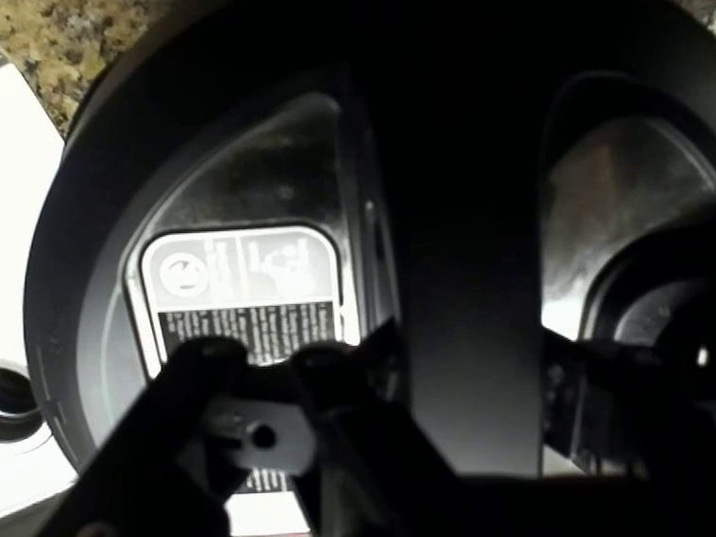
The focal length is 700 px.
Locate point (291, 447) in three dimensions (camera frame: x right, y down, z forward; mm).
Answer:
(-12, 31, 119)

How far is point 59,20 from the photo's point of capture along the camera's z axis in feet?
1.267

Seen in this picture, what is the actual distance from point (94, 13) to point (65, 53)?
0.096 ft

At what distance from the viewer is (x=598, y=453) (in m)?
0.138

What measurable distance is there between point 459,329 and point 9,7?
0.356 m

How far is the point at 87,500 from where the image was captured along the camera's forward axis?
0.089 meters

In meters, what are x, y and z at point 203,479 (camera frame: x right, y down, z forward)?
(-0.025, 0.034, 0.111)

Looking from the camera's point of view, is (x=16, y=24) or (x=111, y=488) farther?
(x=16, y=24)

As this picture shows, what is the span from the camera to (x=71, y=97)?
0.404m

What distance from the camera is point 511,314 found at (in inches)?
5.82

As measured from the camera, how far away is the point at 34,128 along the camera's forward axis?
1.835ft

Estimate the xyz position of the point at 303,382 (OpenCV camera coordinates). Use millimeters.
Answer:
(-9, 20, 119)

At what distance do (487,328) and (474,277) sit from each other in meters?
0.011

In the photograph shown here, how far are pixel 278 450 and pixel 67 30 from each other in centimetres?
35.2

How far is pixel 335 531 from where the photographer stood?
10.5 centimetres

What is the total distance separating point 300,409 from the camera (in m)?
0.114

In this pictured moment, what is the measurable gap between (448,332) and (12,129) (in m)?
0.526

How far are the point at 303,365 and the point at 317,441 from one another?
21mm

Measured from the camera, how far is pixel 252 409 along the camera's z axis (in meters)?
0.118
